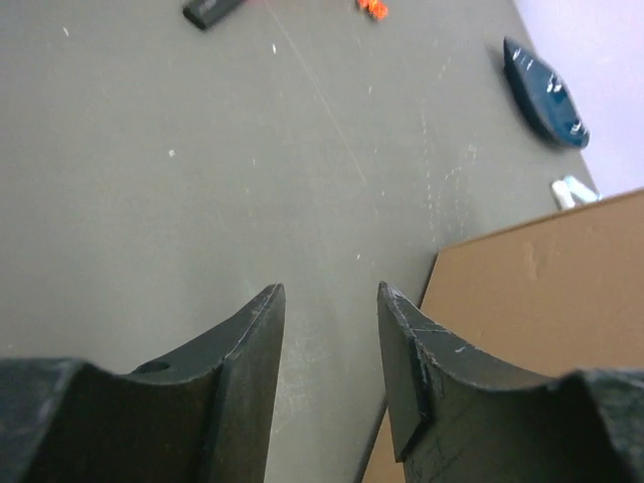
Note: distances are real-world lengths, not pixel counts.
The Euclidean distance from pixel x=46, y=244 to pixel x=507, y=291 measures 300 millimeters.
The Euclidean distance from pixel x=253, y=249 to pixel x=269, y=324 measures 174 millimeters.
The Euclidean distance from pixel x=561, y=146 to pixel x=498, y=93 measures 157 millimeters.
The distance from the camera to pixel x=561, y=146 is 646 millimeters.
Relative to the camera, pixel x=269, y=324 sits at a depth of 120 millimeters.
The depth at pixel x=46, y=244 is 221 millimeters.
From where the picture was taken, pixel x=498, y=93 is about 590 millimeters away.
